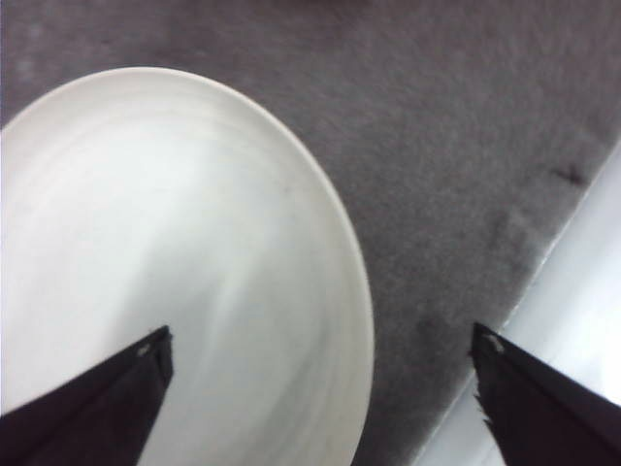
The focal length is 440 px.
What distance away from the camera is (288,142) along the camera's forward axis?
0.17 metres

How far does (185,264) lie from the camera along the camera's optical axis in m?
0.19

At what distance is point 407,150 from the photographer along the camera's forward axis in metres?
0.17

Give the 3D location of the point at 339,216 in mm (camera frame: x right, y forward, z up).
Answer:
(6, 157, 5)

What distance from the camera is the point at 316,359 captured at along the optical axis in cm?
16.0

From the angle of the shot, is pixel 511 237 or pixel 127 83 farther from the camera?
pixel 127 83

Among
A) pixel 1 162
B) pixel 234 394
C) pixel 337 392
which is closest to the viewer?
pixel 337 392

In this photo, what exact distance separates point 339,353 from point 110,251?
0.12 metres

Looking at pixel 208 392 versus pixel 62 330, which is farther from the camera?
pixel 62 330

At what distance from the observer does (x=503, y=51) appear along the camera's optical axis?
15.9 cm

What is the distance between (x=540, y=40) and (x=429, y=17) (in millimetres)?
40

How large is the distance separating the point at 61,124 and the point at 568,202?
0.20 metres

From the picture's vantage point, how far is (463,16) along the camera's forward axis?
0.536 feet

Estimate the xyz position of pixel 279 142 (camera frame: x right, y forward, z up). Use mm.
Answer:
(-16, 167, 34)

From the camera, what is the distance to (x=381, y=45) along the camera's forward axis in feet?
0.56

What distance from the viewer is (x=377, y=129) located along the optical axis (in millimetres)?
170

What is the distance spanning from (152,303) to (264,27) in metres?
0.13

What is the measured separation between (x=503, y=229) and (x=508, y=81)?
0.174 ft

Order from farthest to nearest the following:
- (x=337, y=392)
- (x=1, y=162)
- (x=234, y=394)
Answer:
(x=1, y=162)
(x=234, y=394)
(x=337, y=392)

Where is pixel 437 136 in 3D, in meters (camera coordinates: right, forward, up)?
(0.042, 0.164, 0.036)

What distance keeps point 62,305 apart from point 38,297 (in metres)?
0.01

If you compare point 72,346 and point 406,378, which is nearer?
point 406,378

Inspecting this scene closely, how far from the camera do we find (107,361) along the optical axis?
10.0cm
